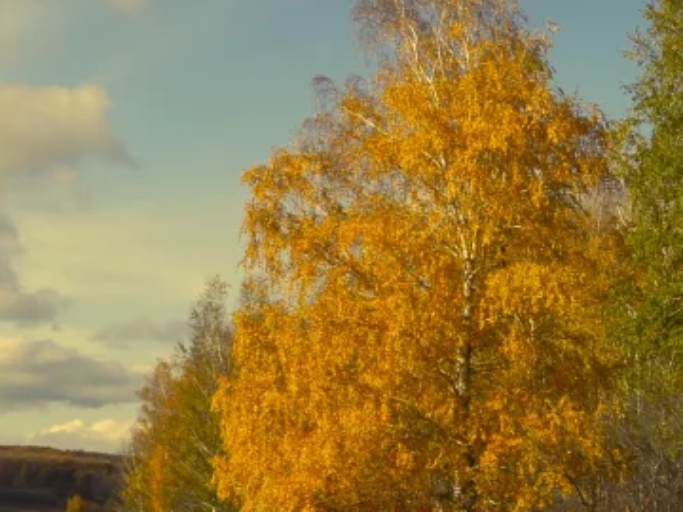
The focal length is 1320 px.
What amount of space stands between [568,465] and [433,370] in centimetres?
356

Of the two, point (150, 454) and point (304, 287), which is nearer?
point (304, 287)

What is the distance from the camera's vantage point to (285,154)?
2795 cm

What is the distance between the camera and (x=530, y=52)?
28.0 m

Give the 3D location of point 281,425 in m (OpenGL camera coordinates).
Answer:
(-1.19, -3.38, -26.18)

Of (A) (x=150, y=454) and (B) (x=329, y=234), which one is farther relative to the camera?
(A) (x=150, y=454)

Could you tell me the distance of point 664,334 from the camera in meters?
26.6

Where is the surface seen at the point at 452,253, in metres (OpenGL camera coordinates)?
(2.24, 0.05, -26.63)

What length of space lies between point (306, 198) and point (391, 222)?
8.44ft

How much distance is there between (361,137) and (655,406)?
27.3 feet

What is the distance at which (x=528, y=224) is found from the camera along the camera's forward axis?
85.4 feet

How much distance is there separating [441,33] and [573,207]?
4.81 m

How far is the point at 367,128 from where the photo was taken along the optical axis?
28.4 meters

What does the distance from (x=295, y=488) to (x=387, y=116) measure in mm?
8207

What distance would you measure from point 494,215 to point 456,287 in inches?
63.8

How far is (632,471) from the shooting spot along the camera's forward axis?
2402 cm

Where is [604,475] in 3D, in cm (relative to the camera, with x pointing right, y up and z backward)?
(483, -402, -2397)

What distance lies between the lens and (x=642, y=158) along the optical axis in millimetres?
28202

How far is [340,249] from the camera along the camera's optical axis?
26312 mm

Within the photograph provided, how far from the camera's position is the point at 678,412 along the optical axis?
82.1 feet
